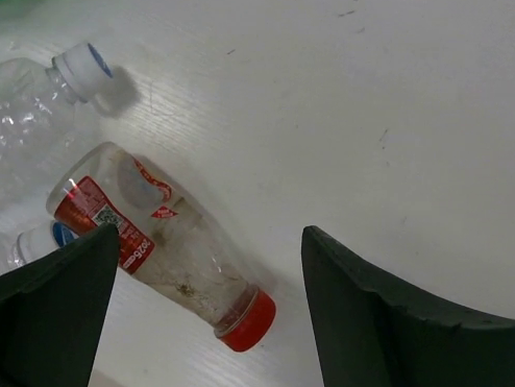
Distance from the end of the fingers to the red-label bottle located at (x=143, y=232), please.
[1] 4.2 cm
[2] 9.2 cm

2

